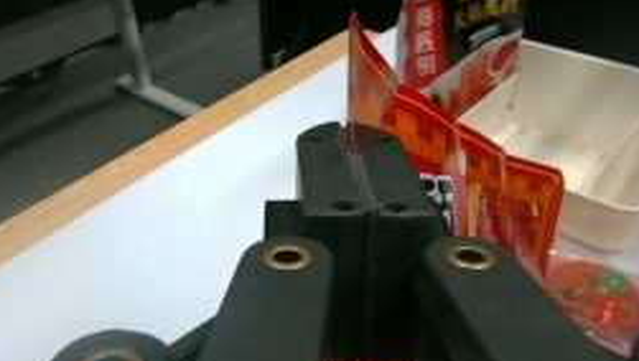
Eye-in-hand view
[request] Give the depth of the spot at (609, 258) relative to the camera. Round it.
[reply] Approximately 0.42 meters.
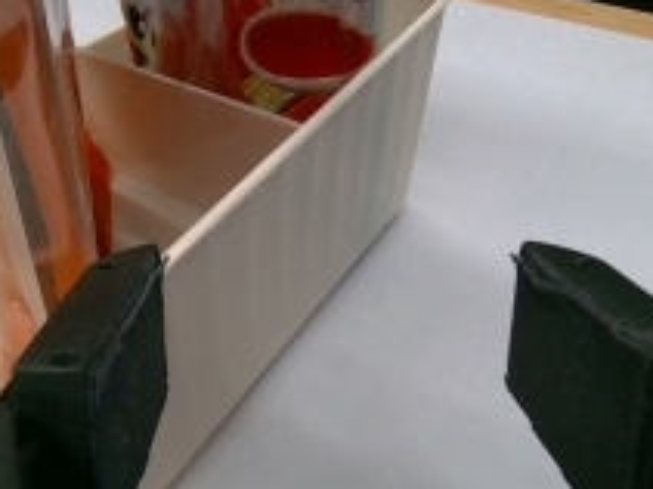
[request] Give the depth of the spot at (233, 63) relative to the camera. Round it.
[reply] Approximately 0.22 meters.
